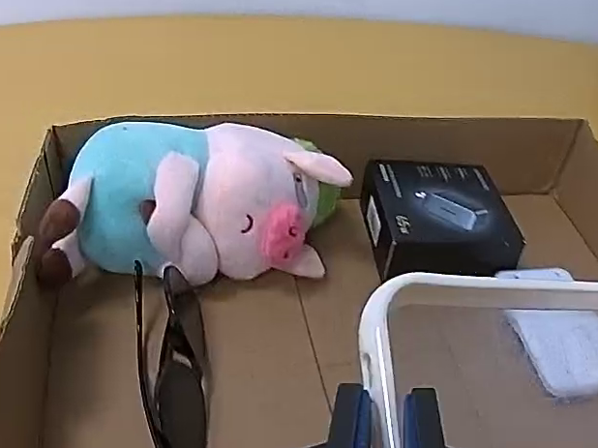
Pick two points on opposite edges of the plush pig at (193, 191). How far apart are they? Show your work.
Physical span ≈ 9.9 cm
Edges: (193, 129), (194, 284)
Span in the image = sqrt((194 - 193)^2 + (284 - 129)^2) = 155 px
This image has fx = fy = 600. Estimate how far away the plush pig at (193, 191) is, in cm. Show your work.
Depth = focal length * physical span / span in the image = 600 * 9.9 / 155 = 38.3 cm
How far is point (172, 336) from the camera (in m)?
0.32
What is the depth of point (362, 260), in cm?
44.2
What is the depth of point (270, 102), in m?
0.63
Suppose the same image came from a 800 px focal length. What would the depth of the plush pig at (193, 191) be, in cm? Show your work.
Depth = focal length * physical span / span in the image = 800 * 9.9 / 155 = 51.1 cm
